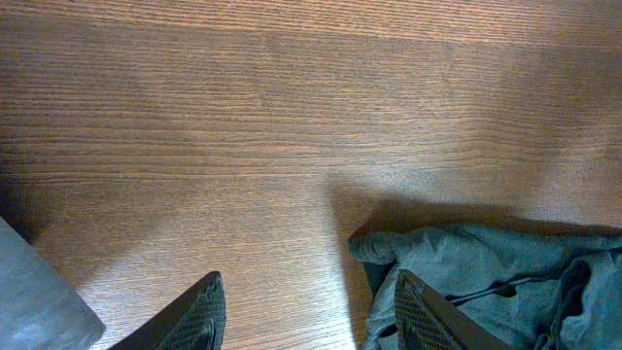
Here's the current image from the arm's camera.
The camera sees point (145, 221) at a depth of 23 centimeters.
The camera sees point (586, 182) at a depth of 32 centimeters.
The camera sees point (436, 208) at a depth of 28 centimeters.
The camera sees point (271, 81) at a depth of 23 centimeters.
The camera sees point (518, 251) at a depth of 29 centimeters.
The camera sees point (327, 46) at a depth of 23 centimeters.
